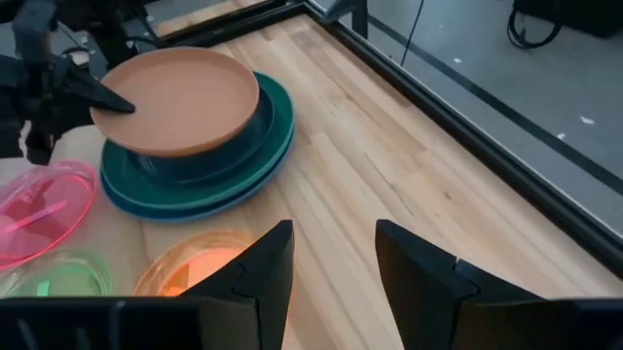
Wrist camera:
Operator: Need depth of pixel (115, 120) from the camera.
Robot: Depth: 0.354m.
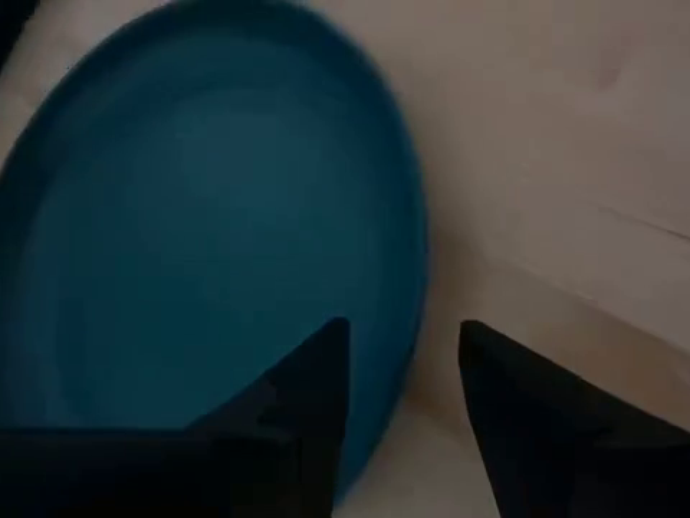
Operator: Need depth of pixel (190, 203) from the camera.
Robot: Depth: 0.182m.
